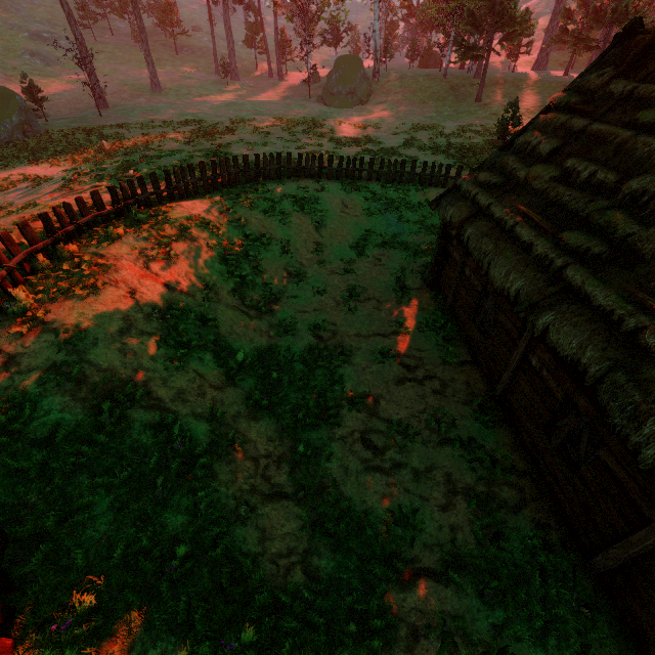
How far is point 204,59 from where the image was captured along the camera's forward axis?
5900cm

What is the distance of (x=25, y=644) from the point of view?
4.13m

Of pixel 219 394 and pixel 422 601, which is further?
pixel 219 394

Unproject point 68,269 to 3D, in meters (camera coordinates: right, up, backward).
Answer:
(-7.04, 1.57, -8.88)

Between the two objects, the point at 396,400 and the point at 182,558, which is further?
the point at 396,400

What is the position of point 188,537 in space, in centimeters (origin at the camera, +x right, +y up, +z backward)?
(-240, -364, -566)

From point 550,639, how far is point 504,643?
0.75m

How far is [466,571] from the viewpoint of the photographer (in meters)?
6.18

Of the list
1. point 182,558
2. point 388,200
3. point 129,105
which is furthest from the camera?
point 129,105

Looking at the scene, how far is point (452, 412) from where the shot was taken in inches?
348

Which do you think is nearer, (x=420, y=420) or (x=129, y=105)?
(x=420, y=420)

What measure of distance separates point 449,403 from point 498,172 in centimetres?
717

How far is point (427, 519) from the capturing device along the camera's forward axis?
270 inches

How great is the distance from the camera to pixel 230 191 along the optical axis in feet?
50.4

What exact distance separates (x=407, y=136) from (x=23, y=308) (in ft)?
102

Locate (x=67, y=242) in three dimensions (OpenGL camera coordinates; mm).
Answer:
(-7773, 2550, -9773)

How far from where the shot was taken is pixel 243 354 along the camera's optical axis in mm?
9391

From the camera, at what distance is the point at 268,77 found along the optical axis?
56156mm

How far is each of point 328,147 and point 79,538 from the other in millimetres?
28029

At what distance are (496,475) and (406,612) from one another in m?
3.43

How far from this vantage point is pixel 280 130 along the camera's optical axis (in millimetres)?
30016

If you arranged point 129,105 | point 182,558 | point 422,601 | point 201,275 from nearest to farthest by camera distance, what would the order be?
point 182,558 → point 422,601 → point 201,275 → point 129,105

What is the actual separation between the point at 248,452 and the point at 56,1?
10246 centimetres
